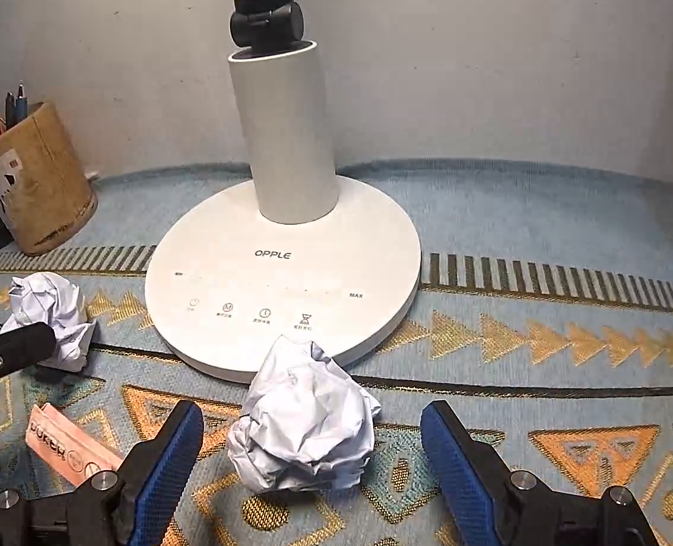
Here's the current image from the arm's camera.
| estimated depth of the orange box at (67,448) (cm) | 9.5 |
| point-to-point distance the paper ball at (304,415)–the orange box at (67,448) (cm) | 9.1 |
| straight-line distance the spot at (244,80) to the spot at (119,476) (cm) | 17.2 |
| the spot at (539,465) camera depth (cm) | 12.5 |
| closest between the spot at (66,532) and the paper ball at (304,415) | spot at (66,532) |
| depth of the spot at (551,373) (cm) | 15.6 |
